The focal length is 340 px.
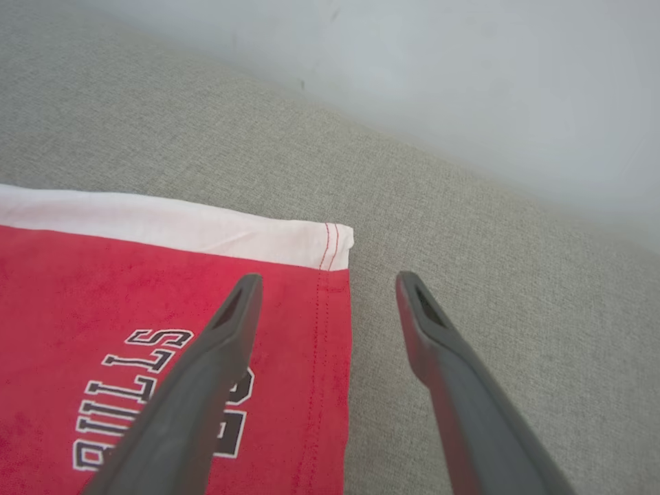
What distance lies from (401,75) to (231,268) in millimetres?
292

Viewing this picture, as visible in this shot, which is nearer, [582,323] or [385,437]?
[385,437]

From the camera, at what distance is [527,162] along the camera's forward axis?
378 mm

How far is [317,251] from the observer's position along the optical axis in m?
0.194

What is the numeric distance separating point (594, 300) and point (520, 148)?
0.210 meters

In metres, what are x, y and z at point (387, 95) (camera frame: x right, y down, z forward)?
(0.065, -0.169, 0.389)

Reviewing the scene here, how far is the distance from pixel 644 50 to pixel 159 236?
1.266 ft

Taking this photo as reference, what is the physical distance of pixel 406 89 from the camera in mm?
374

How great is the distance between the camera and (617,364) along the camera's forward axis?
0.196 meters

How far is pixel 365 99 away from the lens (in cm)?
40.3

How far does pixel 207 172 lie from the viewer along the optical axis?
0.219 meters

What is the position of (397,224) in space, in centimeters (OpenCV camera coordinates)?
(4.4, -1.5, 22.2)

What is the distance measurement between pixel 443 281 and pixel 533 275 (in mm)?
69

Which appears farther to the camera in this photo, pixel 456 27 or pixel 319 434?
pixel 456 27

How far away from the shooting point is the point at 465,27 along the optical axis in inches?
12.18

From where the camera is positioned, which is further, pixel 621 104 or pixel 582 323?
pixel 621 104

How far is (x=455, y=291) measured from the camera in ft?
0.659
